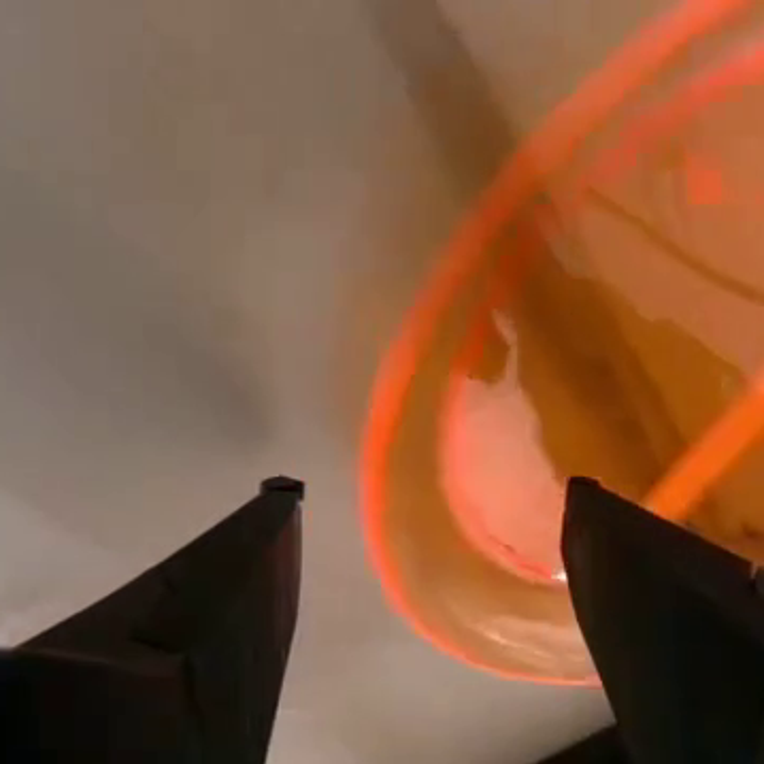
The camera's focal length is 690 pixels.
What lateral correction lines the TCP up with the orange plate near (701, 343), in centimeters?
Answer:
4.9 cm to the right
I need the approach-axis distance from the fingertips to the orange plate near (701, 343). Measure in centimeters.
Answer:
About 2.5 cm
